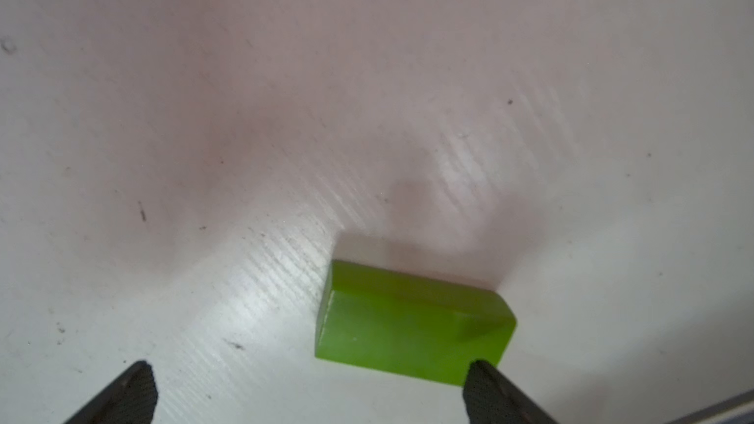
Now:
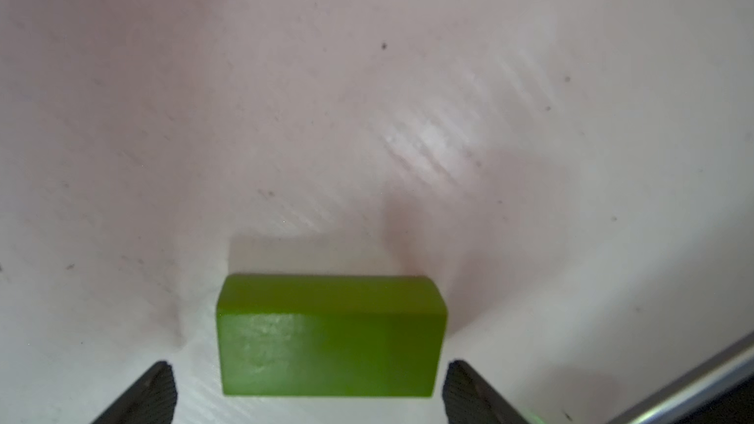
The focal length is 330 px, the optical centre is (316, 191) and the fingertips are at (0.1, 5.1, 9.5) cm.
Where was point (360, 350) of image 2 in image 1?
[435, 339]
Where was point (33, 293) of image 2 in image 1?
[165, 244]
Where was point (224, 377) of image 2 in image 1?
[318, 341]
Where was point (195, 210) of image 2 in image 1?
[320, 202]
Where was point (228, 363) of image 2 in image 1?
[324, 330]
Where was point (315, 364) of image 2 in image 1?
[395, 345]
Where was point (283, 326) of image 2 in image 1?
[374, 308]
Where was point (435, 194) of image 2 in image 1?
[519, 225]
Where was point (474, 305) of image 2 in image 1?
[531, 321]
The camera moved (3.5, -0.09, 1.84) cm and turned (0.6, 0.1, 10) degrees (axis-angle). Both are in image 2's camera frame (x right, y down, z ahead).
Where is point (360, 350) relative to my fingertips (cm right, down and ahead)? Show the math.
In image 1: (435, 339)
Lens distortion: small
Without the rotation = (435, 339) rotated by (-0.6, -0.1, -10) degrees = (459, 320)
Shift in x = 459 - 360 = 99 px
Pixels from centre = 459 - 316 = 143 px
Depth = (focal length * move right - pixels from centre * move ahead) / shift = (330 * 3.5 - 143 * 1.84) / 99 = (1155 - 263.12) / 99 = 891.88 / 99 = 9.0 cm
Right of the camera ≈ 1.2 cm
Down from the camera ≈ 4.1 cm
Offset = (right, down, depth) - fingertips = (1.2, 4.1, 9.0) - (0.1, 5.1, 9.5) = (1.1, -1.0, -0.5) cm
If I closed now, would that point be between the fingertips? maybe
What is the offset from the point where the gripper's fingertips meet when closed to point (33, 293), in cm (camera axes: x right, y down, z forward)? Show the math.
In image 1: (165, 244)
Lens distortion: small
Without the rotation = (165, 244) rotated by (-0.6, -0.1, -10) degrees = (176, 273)
Shift in x = 176 - 33 = 143 px
Pixels from centre = 176 - 316 = -140 px
Depth = (focal length * move right - pixels from centre * move ahead) / shift = (330 * 3.5 - (-140) * 1.84) / 143 = (1155 - (-257.6)) / 143 = 1412.6 / 143 = 9.9 cm
Right of the camera ≈ -8.5 cm
Down from the camera ≈ 2.9 cm
Offset = (right, down, depth) - fingertips = (-8.5, 2.9, 9.9) - (0.1, 5.1, 9.5) = (-8.6, -2.2, 0.4) cm
If I closed now, would that point be between the fingertips? no
